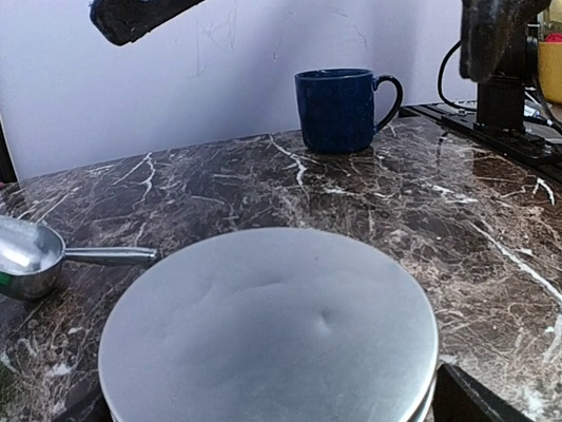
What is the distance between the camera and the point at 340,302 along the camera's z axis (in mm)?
83

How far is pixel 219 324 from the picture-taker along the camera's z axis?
3.11 inches

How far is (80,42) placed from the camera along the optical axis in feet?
1.585

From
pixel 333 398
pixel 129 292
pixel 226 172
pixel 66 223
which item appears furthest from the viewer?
pixel 226 172

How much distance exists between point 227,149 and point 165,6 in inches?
14.00

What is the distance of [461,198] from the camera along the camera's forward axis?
0.268 meters

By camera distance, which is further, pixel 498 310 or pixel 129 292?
pixel 498 310

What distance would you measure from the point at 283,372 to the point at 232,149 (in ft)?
1.332

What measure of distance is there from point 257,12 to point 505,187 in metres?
0.434

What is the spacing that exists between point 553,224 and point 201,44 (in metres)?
0.516

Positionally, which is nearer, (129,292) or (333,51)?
(129,292)

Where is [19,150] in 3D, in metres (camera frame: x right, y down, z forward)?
(-0.482, -0.109, 0.541)

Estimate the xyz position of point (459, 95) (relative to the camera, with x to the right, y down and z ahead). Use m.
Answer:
(0.337, -0.216, 0.604)

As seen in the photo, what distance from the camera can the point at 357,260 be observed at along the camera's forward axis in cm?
9.4

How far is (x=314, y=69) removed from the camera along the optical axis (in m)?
0.551

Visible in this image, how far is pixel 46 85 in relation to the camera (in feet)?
1.650

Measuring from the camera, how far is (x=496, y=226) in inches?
8.84

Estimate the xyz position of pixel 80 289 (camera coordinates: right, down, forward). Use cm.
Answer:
(-13.3, 5.3, 21.2)

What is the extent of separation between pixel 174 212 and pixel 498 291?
0.252 m

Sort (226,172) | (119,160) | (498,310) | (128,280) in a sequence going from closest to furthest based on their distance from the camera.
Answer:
(498,310) < (128,280) < (226,172) < (119,160)

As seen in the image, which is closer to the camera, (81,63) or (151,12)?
(151,12)

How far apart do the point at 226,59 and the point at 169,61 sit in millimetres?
91

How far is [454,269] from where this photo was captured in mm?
192
